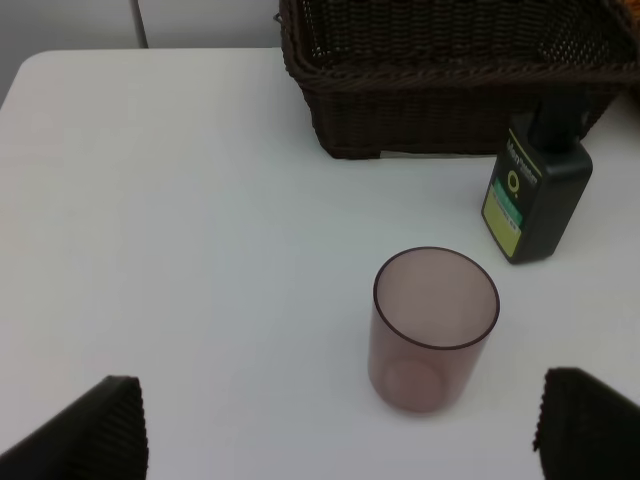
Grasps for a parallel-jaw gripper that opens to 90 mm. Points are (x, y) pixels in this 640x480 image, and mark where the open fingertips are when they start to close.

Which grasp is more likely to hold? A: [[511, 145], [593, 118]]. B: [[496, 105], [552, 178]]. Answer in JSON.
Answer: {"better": "A", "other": "slips"}

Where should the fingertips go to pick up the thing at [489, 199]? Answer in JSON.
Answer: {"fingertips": [[515, 107], [598, 158]]}

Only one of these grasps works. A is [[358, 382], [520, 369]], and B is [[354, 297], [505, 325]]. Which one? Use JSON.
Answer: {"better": "B", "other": "slips"}

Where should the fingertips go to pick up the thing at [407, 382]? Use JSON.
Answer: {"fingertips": [[353, 300], [507, 346]]}

